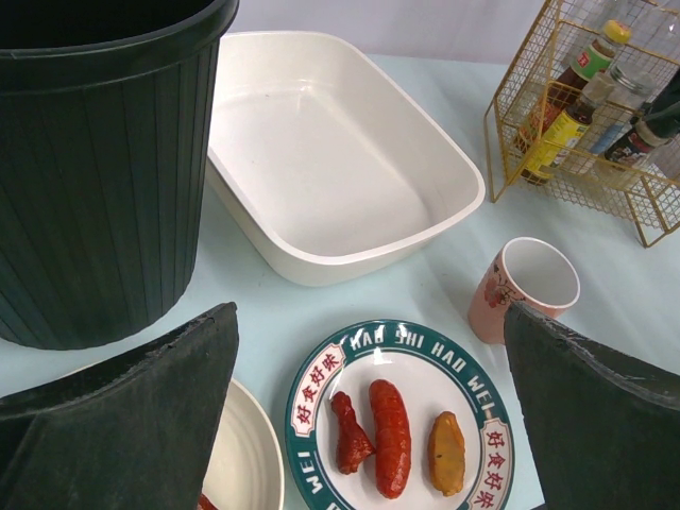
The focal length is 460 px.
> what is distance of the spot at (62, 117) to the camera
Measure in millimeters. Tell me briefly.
207 mm, roughly.
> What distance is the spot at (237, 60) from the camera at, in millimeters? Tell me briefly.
594 mm from the camera.
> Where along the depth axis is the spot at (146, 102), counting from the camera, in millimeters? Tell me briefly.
Roughly 227 mm from the viewpoint.
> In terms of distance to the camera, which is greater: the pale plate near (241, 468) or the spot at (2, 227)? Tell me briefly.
The pale plate near (241, 468), by depth.
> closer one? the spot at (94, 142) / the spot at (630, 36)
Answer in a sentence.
The spot at (94, 142) is nearer the lens.
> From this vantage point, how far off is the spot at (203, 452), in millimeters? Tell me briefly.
Around 123 mm.
